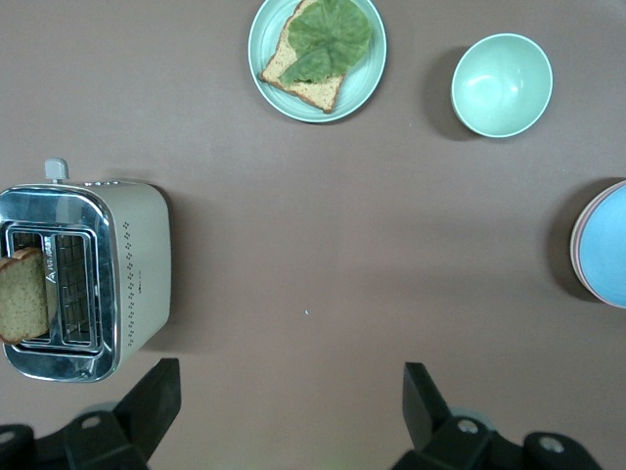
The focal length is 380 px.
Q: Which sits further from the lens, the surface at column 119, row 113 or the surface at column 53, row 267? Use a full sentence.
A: Of the surface at column 53, row 267 and the surface at column 119, row 113, the more distant from the viewpoint is the surface at column 119, row 113.
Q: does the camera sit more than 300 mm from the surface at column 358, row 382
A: yes
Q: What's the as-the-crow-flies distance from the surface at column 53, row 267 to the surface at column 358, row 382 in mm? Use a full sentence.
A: In the real scene, the surface at column 53, row 267 and the surface at column 358, row 382 are separated by 485 mm, point to point.
